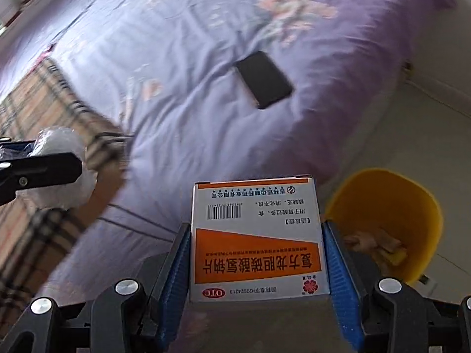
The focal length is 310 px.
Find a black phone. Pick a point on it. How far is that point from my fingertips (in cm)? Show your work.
Where the fingertips would meet: pixel (262, 236), depth ≈ 12.9 cm
Black phone: pixel (263, 79), depth ≈ 58.6 cm
Ahead = object depth − fingertip depth = 58.6 − 12.9 = 45.7 cm
Right of the fingertips ≈ 0.6 cm
Down from the fingertips ≈ -17.9 cm
Total distance = √(ahead² + right² + down²) = √(45.7² + 0.6² + (-17.9)²) = 49.1 cm
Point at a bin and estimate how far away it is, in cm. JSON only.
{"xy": [385, 216], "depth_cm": 66.2}
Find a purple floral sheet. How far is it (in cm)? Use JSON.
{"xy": [261, 23], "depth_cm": 69.6}
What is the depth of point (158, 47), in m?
0.783
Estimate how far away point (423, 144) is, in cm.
94.5
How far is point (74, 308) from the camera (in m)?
0.069
